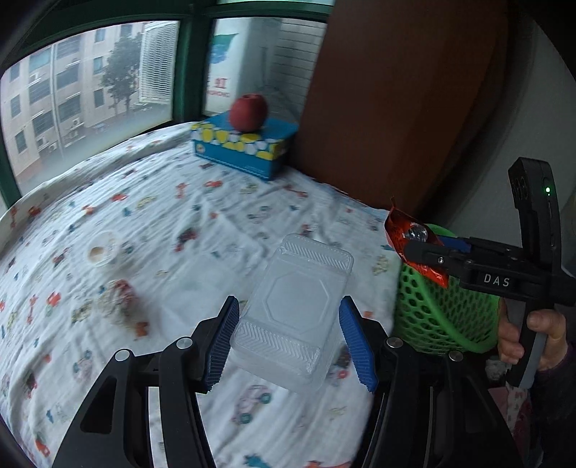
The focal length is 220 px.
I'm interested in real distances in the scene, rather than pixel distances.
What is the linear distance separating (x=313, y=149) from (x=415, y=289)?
0.34 metres

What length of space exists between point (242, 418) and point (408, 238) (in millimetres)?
242

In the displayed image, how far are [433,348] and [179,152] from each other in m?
0.70

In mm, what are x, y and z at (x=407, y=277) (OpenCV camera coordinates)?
(200, 55, 330)

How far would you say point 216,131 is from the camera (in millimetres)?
412

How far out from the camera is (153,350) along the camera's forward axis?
202 millimetres

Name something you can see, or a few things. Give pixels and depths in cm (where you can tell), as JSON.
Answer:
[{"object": "apple", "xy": [248, 112], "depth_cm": 38.1}, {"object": "clear plastic box", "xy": [293, 306]}, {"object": "blue carton", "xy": [244, 149], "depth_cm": 41.3}, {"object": "bed", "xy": [162, 215], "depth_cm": 34.1}, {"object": "small cup", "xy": [101, 248], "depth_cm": 25.2}]

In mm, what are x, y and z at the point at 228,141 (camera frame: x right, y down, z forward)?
(-123, -216, 416)

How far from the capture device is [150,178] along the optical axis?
1.324 feet

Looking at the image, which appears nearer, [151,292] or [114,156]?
[151,292]

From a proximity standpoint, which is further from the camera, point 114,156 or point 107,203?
point 114,156

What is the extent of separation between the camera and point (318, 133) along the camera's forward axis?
1.351 feet

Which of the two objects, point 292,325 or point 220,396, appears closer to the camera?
point 292,325

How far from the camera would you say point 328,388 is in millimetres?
209

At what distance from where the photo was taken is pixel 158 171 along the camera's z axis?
42.4 centimetres

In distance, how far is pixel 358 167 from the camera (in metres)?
0.42

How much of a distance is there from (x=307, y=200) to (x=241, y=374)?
332 mm

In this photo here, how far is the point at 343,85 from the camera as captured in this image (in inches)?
12.81
